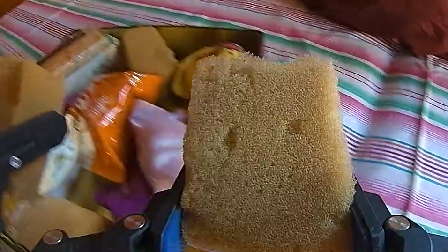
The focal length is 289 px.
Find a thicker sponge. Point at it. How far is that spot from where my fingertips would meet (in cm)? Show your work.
Where the fingertips would meet: pixel (267, 170), depth ≈ 12.9 cm
Thicker sponge: pixel (267, 155), depth ≈ 9.2 cm
Ahead = object depth − fingertip depth = 9.2 − 12.9 = -3.7 cm
Right of the fingertips ≈ 0.0 cm
Down from the fingertips ≈ -1.5 cm
Straight-line distance = √(ahead² + right² + down²) = √((-3.7)² + 0.0² + (-1.5)²) = 4.0 cm
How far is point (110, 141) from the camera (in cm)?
20.3
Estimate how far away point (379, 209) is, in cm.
8.2
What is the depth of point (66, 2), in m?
0.51
